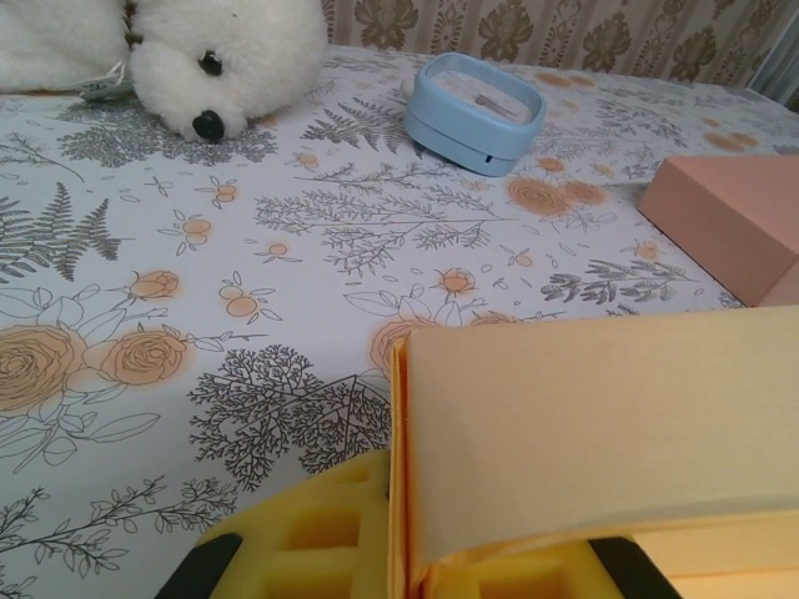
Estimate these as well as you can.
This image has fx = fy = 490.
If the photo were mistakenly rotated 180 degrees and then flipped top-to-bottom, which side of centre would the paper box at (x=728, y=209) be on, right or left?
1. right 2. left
2.
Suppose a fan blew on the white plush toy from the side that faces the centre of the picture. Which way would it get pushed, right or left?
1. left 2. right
1.
